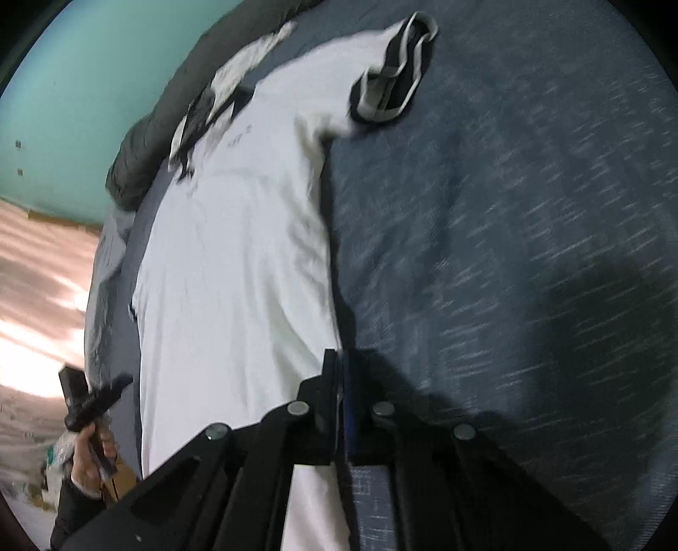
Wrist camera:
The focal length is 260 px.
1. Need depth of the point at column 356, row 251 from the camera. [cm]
Somewhere near 13.8 cm.
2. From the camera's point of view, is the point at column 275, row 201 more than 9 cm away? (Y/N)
Y
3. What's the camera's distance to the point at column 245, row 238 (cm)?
The depth is 18.4 cm.
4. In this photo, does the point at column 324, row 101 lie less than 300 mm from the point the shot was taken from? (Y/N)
Y
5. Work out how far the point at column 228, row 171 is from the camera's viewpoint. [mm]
The point at column 228, row 171 sits about 252 mm away.
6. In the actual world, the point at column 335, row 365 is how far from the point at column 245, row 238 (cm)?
That's roughly 12.6 cm.
